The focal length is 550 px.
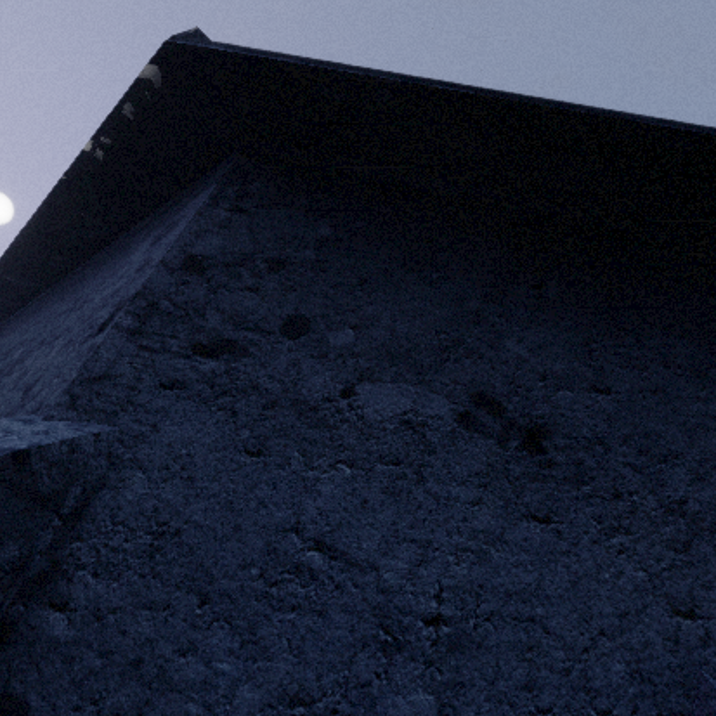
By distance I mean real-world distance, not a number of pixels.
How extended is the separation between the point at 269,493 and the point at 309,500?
0.58 feet

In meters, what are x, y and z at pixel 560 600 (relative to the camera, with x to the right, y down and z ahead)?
(0.76, 0.93, 2.11)

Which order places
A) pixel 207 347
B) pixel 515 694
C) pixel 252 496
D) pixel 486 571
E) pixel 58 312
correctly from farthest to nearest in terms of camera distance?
pixel 58 312 → pixel 207 347 → pixel 252 496 → pixel 486 571 → pixel 515 694

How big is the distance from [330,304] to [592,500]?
1531mm

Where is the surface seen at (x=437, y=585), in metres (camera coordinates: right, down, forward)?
(0.30, 0.89, 2.12)

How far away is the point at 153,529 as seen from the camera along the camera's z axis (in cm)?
221

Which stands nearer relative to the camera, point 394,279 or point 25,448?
point 25,448

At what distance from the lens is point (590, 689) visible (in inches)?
76.1

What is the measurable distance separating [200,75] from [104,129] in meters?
0.95

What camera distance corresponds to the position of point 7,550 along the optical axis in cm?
192

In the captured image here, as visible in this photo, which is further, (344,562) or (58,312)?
(58,312)

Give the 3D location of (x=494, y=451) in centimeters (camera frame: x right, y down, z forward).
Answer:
(59, 42, 247)

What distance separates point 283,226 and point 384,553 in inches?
77.7

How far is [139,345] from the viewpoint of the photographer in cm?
277

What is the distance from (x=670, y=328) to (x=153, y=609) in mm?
2694

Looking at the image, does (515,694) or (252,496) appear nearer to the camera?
(515,694)

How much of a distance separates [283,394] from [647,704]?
1.84 m

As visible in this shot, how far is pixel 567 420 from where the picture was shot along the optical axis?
2575 mm

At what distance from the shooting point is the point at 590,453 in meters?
2.48

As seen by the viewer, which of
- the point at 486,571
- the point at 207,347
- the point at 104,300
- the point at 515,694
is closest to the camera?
the point at 515,694

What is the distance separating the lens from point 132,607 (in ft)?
6.62

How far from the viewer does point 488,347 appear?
9.20ft

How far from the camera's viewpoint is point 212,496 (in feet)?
7.56
